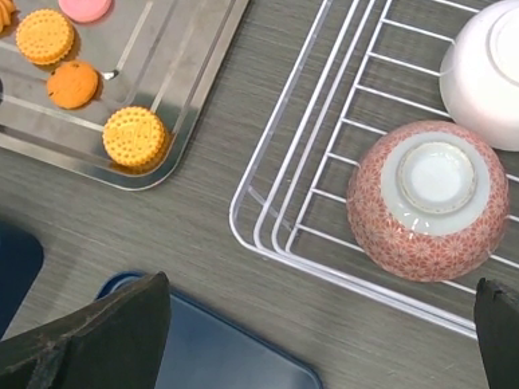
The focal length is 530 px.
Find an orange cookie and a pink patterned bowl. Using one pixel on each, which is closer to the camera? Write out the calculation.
Orange cookie: pixel (46, 34), depth: about 43.6 cm
Pink patterned bowl: pixel (427, 195), depth: about 32.5 cm
Compare the depths: 32.5 < 43.6
Closer: pink patterned bowl
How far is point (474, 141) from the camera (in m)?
0.346
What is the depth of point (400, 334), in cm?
38.0
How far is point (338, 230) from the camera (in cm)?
39.4
